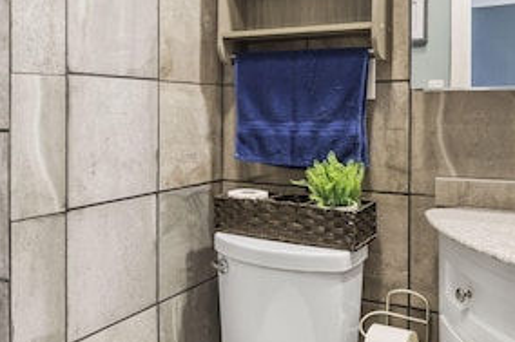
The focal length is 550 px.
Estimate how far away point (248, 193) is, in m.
1.61
